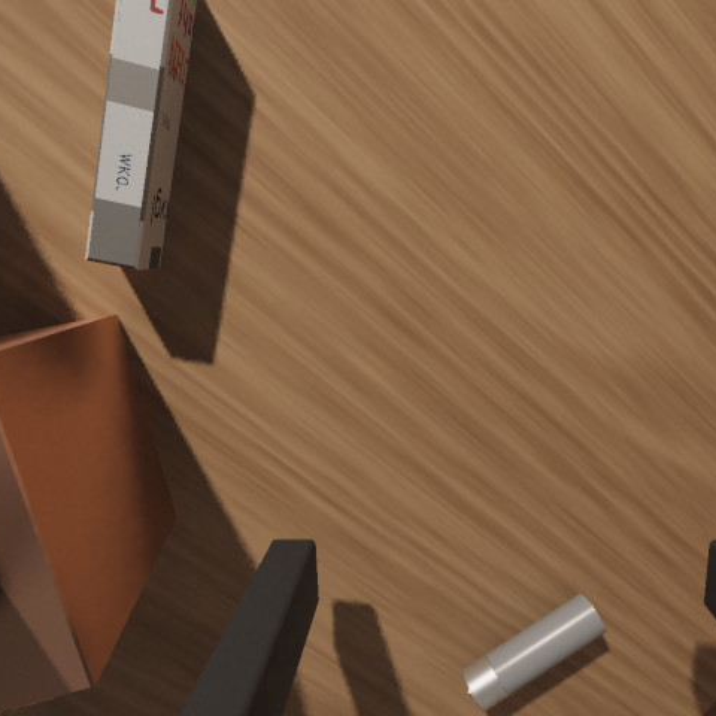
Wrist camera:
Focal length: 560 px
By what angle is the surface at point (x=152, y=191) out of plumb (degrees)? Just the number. 2
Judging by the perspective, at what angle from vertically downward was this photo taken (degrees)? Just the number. 12
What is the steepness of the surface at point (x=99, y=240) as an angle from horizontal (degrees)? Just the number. 0
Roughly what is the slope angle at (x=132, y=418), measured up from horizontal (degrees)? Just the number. 90
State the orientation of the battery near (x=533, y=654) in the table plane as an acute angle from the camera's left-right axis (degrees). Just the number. 30
